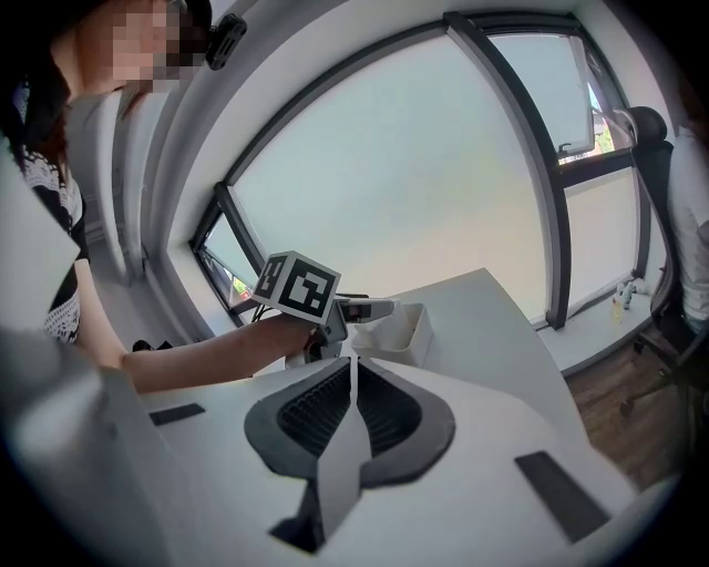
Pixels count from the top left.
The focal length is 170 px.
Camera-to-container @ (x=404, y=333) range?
It's 11.6 inches away.

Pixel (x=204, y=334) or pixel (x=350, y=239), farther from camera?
Pixel (x=204, y=334) is further away.

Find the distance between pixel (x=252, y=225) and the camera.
Close to 41.2 inches.

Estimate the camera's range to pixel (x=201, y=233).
I'd estimate 47.2 inches.

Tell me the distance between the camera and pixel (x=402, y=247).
Approximately 31.9 inches.

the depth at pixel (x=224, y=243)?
I'd say 48.8 inches.

